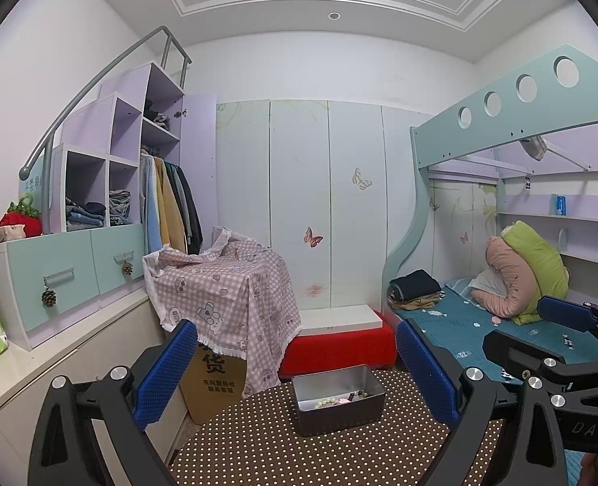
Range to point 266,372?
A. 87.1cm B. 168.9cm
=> A.
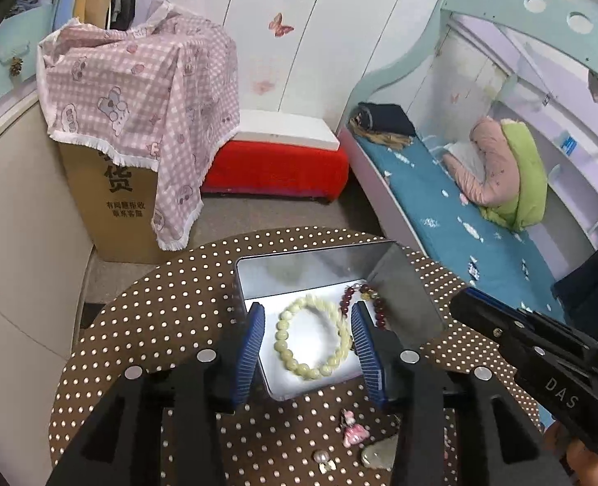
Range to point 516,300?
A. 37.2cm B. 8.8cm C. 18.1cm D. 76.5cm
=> D.
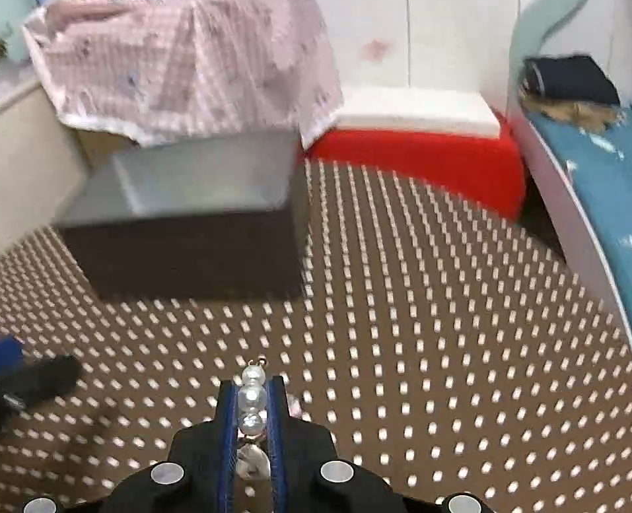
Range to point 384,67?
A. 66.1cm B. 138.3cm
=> B.
